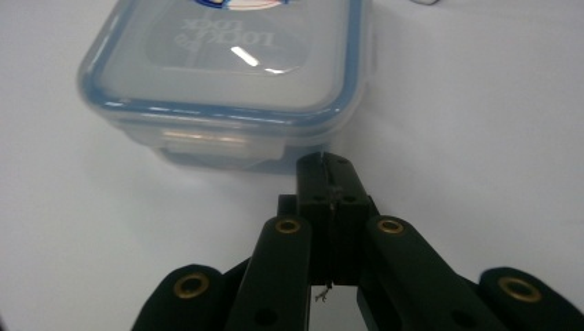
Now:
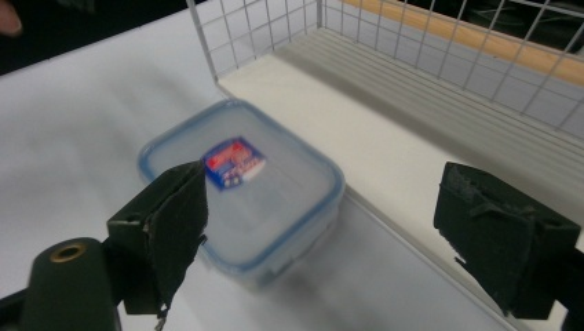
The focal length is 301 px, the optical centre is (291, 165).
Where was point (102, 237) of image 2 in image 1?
out of view
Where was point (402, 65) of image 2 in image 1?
out of view
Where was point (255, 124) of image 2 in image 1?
out of view
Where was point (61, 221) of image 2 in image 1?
out of view
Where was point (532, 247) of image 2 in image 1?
on the gripper
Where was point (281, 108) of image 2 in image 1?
out of view
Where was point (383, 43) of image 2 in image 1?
out of view
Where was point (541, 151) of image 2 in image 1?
out of view
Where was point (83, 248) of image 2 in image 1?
on the gripper
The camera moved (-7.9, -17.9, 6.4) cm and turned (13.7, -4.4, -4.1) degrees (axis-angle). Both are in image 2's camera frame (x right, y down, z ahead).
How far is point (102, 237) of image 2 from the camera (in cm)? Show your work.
In image 1: out of view, so can't triangulate
Depth ≈ 22.3 cm
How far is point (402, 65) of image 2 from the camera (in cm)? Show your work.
In image 1: out of view, so can't triangulate
Depth ≈ 30.7 cm
